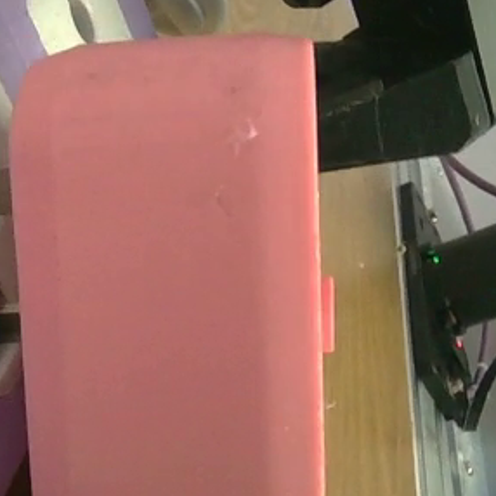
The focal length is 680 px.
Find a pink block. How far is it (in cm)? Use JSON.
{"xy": [162, 160], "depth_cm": 6.6}
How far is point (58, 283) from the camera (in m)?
0.068
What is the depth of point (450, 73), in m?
0.128
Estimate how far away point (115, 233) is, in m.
0.067
